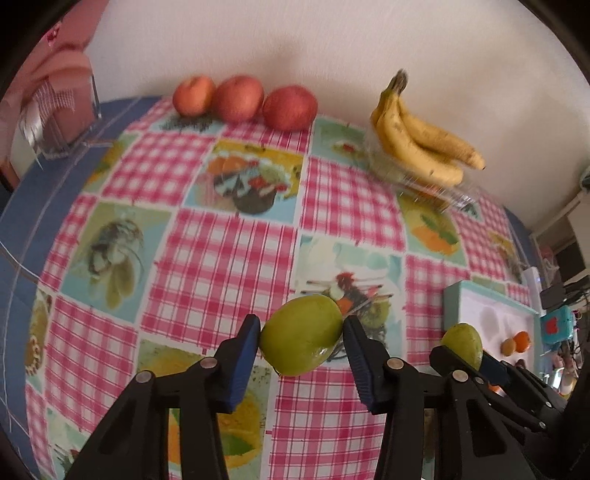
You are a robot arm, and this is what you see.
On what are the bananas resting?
The bananas are resting on a clear container.
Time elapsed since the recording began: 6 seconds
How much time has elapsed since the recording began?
6 seconds
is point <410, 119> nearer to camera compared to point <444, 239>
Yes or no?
yes
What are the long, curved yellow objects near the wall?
Bananas
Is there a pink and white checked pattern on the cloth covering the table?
Yes, the cloth has a pink and white checked pattern.
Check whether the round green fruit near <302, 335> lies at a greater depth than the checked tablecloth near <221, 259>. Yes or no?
no
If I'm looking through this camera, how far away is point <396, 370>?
7.0cm
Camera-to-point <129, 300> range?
15.8cm
